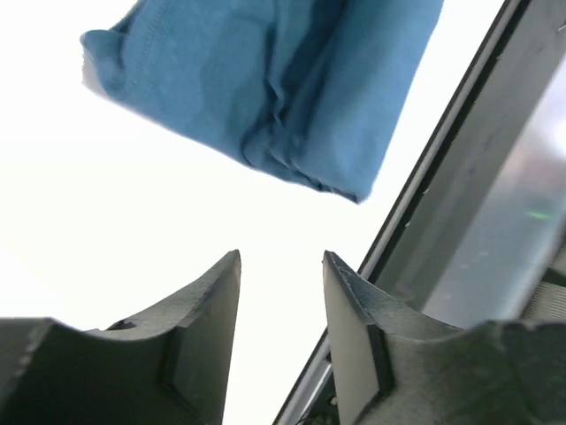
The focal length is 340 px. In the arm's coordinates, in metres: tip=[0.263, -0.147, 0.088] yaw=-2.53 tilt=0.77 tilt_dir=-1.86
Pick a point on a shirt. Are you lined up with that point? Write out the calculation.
Shirt: pixel (265, 88)
Spot straight below the gripper: (206, 207)
Offset right in the image ≈ 0.040 m
Offset up in the image ≈ 0.065 m
Image right, in the arm's axes = (cos(yaw), sin(yaw)) = (cos(-2.53), sin(-2.53)) = (-0.819, -0.574)
Image up, in the arm's axes = (-sin(yaw), cos(yaw)) = (0.574, -0.819)
Move = offset right × image right + offset up × image up = 0.040 × (-0.819, -0.574) + 0.065 × (0.574, -0.819) = (0.005, -0.076) m
Target = tip + move = (0.263, -0.147) + (0.005, -0.076) = (0.268, -0.223) m
Length of the move = √(0.005² + (-0.076)²) = 0.076 m
Lined up (within 0.02 m)? 0.076 ≥ 0.02, so no
